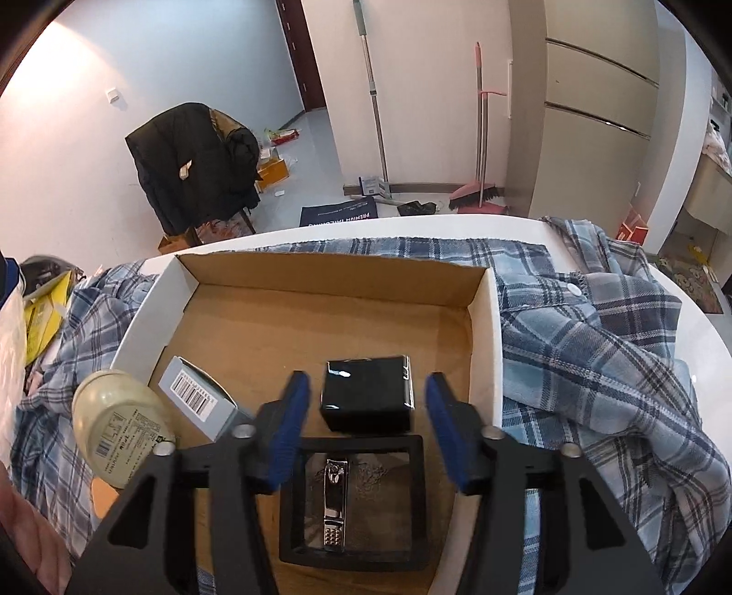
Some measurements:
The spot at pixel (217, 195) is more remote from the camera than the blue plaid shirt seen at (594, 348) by 1.00 m.
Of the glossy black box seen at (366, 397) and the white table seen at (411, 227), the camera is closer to the glossy black box.
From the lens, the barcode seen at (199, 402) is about 0.09 m away.
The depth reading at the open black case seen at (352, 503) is 0.11 m.
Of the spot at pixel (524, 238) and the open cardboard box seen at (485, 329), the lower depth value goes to the open cardboard box seen at (485, 329).
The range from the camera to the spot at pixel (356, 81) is 1.04 m.
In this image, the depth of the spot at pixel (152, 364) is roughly 0.18 m.
